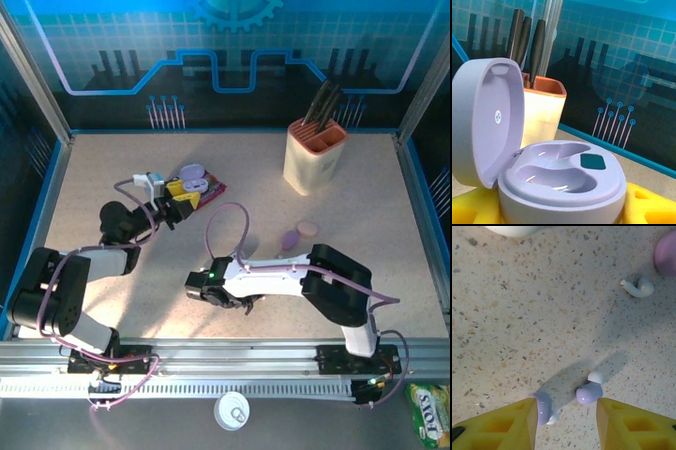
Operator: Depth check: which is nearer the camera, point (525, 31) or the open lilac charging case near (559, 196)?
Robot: the open lilac charging case near (559, 196)
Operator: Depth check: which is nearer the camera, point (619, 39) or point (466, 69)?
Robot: point (466, 69)
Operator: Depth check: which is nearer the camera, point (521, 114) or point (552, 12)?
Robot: point (521, 114)
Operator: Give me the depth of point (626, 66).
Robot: 0.772 metres
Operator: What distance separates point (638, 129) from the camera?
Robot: 0.791 metres
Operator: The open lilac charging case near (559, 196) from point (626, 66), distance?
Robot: 0.754 metres
